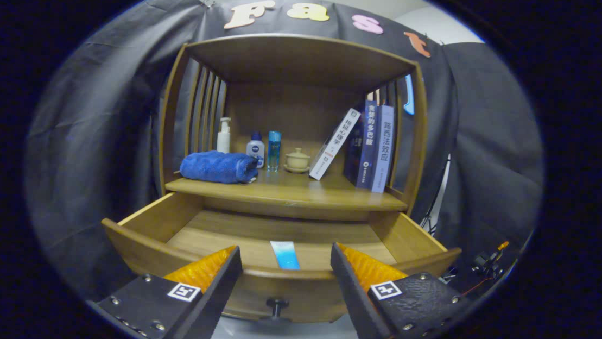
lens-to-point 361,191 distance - 41.6 cm
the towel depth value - 34.4 cm
